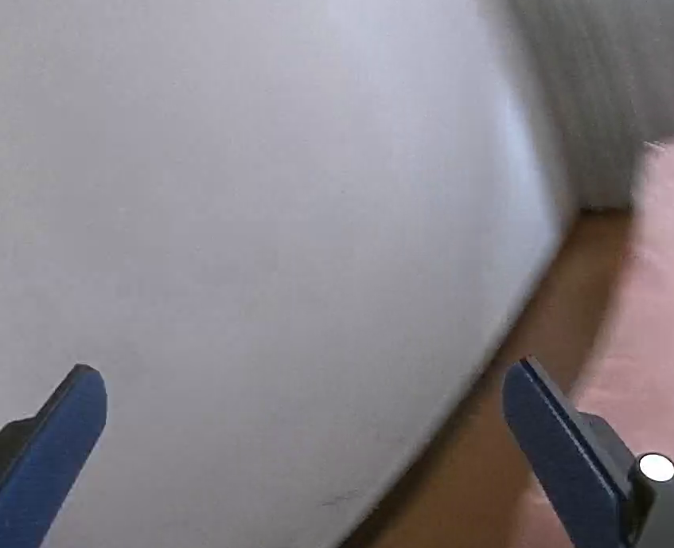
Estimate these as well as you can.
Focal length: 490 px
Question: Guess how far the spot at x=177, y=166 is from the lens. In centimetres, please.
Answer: That's 83.8 centimetres.

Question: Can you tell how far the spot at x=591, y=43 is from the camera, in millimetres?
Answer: Roughly 2277 millimetres.

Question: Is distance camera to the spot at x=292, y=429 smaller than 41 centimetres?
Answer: no

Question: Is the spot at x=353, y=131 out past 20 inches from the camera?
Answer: yes

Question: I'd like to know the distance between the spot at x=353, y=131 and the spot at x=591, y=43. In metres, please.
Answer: My estimate is 1.993 metres.

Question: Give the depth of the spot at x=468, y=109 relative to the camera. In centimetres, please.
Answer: Close to 171.2 centimetres.

